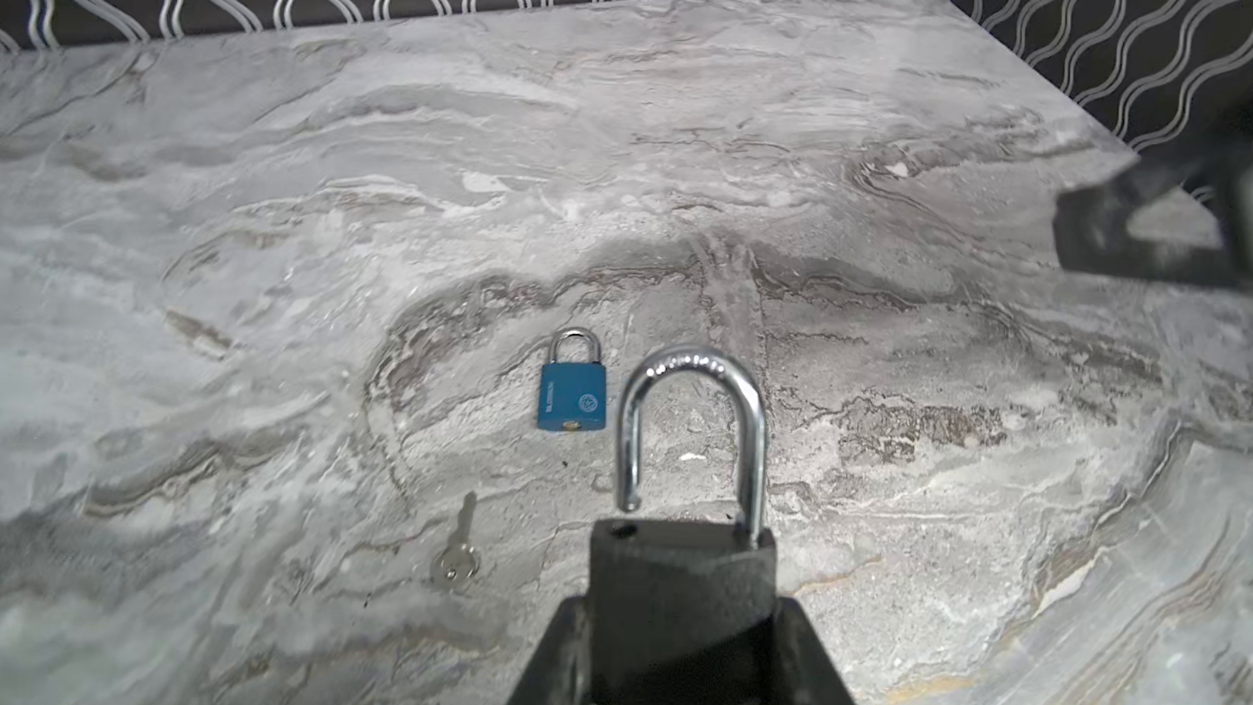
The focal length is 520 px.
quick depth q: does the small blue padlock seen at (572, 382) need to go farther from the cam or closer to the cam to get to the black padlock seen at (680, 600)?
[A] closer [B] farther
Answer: [A] closer
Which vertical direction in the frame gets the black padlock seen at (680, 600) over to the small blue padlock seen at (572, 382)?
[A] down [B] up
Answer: [B] up
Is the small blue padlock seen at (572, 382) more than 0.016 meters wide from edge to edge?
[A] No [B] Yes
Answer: [B] Yes
